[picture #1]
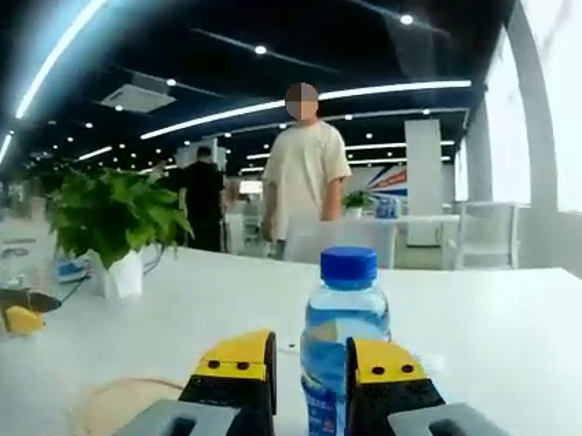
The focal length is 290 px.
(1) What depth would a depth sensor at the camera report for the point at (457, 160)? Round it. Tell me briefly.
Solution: The point at (457, 160) sits about 5.2 m away.
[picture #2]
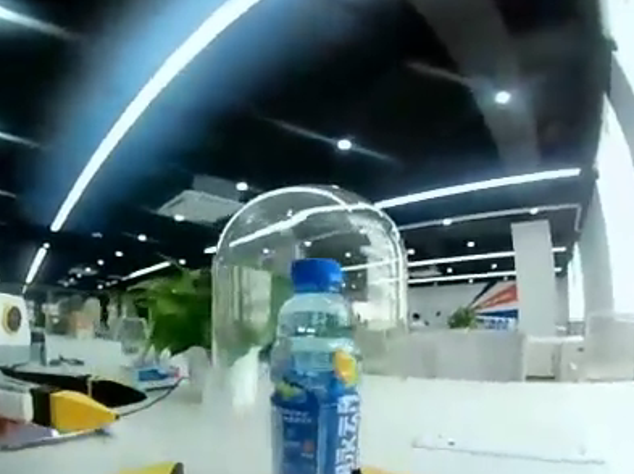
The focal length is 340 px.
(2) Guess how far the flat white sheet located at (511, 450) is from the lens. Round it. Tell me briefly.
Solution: About 0.3 m from the camera.
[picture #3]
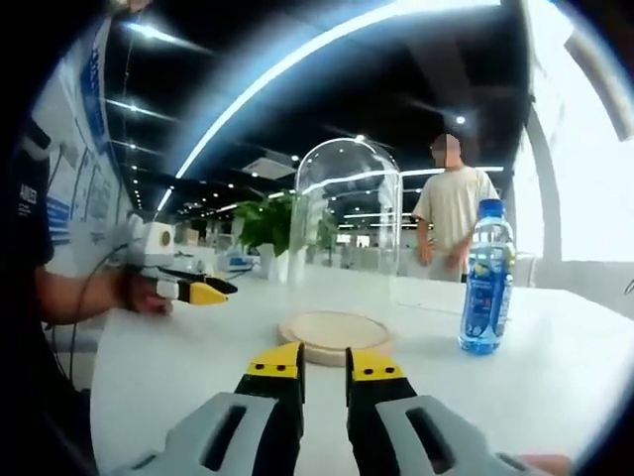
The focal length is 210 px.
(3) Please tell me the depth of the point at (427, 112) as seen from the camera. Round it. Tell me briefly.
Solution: The depth is 2.3 m.
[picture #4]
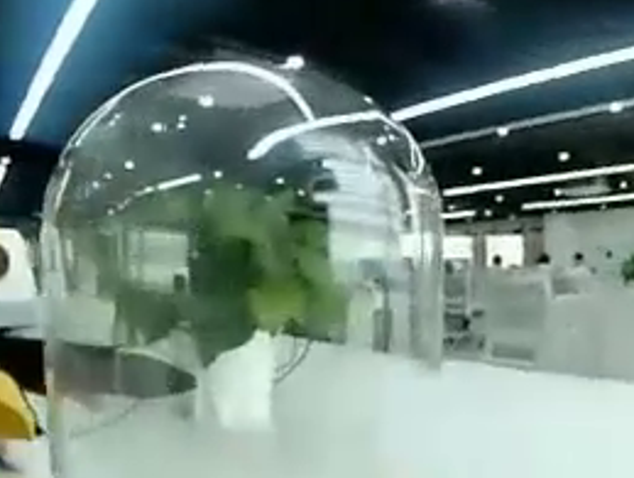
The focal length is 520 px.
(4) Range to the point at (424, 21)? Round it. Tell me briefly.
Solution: Roughly 3.4 m.
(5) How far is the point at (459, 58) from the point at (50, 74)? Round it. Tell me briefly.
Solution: That's roughly 3.3 m.
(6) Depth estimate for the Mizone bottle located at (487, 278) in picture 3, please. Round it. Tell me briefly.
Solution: Roughly 0.2 m.
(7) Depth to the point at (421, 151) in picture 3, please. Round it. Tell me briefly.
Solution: That's 3.3 m.
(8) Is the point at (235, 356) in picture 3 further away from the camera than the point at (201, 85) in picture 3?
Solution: no
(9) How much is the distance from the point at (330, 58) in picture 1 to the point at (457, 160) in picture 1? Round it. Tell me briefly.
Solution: About 3.6 m.
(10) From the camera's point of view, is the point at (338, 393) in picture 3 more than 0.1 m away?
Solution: yes
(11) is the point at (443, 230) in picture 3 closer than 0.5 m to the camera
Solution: no
